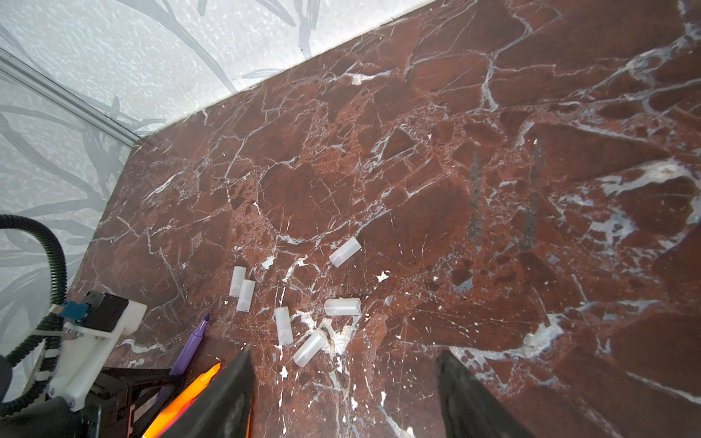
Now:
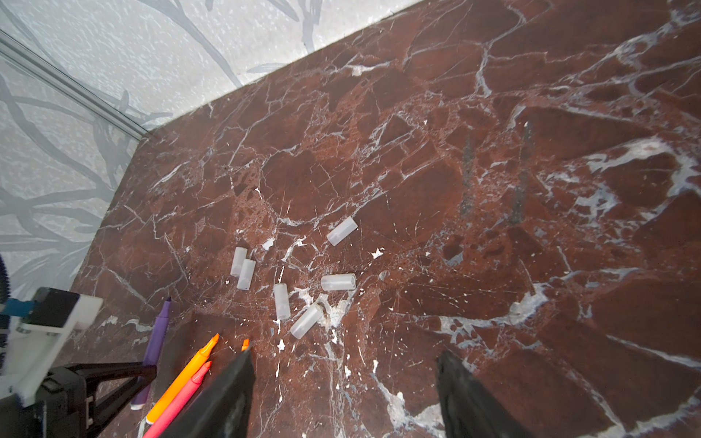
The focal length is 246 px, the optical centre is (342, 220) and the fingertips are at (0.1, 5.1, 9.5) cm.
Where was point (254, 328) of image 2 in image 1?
[255, 353]
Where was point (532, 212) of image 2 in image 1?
[544, 237]
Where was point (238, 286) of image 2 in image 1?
[237, 307]
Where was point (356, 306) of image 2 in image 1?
[361, 332]
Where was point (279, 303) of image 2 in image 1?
[281, 328]
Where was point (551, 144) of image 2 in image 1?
[562, 164]
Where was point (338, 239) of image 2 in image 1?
[341, 260]
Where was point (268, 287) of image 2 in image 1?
[268, 309]
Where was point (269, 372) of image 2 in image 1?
[272, 401]
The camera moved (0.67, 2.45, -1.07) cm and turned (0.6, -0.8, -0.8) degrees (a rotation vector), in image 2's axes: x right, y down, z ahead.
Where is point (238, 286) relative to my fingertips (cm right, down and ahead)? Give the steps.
Match in image 1: (237, 307)
Lens distortion: small
With the camera's turn undone = (237, 307) rotated by (-0.6, 0.8, 0.8) degrees = (239, 308)
Parallax in y = 308 - 286 = 22 px
Pixels from centre = 308 - 220 = 88 px
Depth = (focal length × move down - pixels from centre × move ahead) / parallax = (246 × 2.45 - 88 × (-1.07)) / 22 = (602.7 - (-94.16)) / 22 = 696.86 / 22 = 31.7 cm
Right of the camera ≈ -13.4 cm
Down from the camera ≈ 7.9 cm
Offset = (right, down, depth) - fingertips = (-13.4, 7.9, 31.7) - (0.1, 5.1, 9.5) = (-13.5, 2.8, 22.2) cm
Between the fingers? no
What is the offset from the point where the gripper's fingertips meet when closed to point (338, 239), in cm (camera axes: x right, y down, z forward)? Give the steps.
Match in image 1: (341, 260)
Lens distortion: small, but non-square pixels can throw off triangulation
Depth by eye ≈ 28.7 cm
Right of the camera = (x - centre x) × depth / focal length = (338 - 342) × 28.7 / 246 = -0.5 cm
Down from the camera = (y - centre y) × depth / focal length = (239 - 220) × 28.7 / 246 = 2.2 cm
Offset = (right, down, depth) - fingertips = (-0.5, 2.2, 28.7) - (0.1, 5.1, 9.5) = (-0.6, -2.9, 19.2) cm
Between the fingers? no
